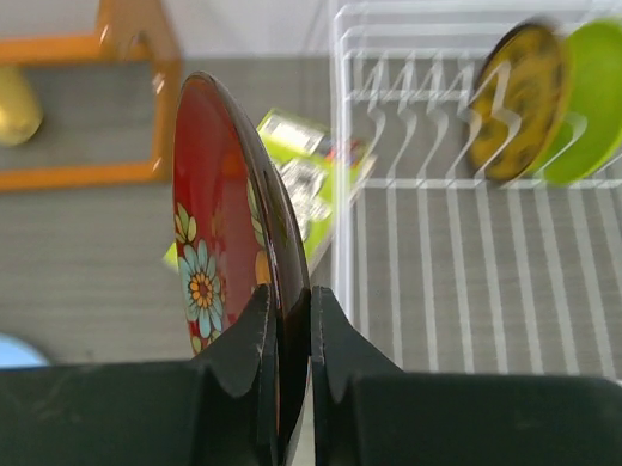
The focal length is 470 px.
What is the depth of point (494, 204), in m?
0.473
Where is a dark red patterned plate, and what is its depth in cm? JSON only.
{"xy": [223, 280], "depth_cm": 21.7}
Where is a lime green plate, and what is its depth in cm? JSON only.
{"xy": [607, 92], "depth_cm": 40.3}
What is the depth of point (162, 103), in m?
0.491
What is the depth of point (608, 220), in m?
0.462
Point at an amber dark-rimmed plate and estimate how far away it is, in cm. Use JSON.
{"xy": [520, 99], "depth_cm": 43.5}
